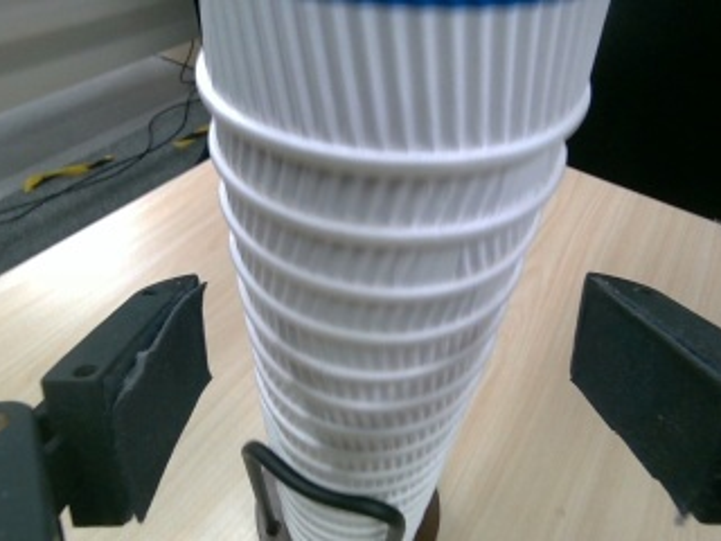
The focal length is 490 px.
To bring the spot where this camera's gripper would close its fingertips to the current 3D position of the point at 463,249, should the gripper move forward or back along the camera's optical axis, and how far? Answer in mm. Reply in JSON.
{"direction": "back", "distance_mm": 20}

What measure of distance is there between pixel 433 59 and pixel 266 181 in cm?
3.7

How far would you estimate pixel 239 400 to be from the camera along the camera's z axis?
341mm

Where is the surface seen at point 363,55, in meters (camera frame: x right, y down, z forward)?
(0.000, -0.030, 0.069)

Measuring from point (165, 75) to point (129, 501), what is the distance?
7.630ft

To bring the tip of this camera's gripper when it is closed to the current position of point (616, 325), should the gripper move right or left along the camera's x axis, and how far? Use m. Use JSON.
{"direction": "right", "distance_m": 0.034}

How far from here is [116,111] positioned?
6.037ft

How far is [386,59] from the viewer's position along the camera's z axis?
6.9 cm

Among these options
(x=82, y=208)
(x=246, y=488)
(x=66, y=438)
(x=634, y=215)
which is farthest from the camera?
(x=82, y=208)

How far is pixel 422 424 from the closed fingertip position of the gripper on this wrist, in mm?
49

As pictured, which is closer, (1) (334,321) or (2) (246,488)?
(1) (334,321)

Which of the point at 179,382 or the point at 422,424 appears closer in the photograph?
the point at 179,382

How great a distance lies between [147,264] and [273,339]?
34.4 centimetres

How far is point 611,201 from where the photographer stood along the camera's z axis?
1.796ft

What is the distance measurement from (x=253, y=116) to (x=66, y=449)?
0.058 meters

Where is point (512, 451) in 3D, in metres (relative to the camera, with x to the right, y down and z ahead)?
(0.101, 0.121, 0.329)

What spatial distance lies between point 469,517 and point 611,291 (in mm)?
265

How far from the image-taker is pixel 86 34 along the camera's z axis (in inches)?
58.19

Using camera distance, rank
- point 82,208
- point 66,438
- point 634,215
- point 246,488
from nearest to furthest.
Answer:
point 66,438 → point 246,488 → point 634,215 → point 82,208

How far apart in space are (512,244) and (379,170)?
37mm

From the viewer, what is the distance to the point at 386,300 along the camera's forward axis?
9.8cm

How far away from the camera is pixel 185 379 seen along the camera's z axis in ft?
0.293

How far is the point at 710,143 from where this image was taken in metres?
0.572

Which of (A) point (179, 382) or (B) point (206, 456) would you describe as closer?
(A) point (179, 382)

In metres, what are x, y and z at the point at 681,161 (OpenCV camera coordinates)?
(0.387, -0.132, 0.600)

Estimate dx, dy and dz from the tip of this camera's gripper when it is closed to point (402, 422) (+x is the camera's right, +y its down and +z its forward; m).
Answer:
(0.006, 0.035, 0.023)

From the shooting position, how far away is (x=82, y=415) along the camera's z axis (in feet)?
0.212
